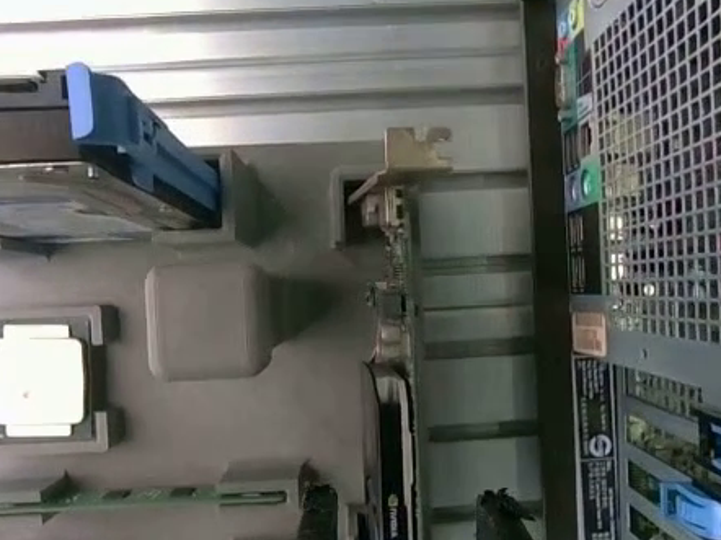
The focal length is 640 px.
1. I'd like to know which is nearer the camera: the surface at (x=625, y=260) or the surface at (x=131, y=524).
The surface at (x=625, y=260).
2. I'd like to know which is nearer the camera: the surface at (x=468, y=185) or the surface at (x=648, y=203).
The surface at (x=648, y=203).
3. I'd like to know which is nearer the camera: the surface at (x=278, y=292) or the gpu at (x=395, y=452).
The gpu at (x=395, y=452).
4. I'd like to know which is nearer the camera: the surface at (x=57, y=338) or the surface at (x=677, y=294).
The surface at (x=677, y=294).
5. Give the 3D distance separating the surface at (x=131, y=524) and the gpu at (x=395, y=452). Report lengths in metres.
Roughly 0.149m.
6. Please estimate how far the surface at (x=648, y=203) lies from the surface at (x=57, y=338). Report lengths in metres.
Roughly 0.243m.
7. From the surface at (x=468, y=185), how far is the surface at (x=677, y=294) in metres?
Roughly 0.133m.
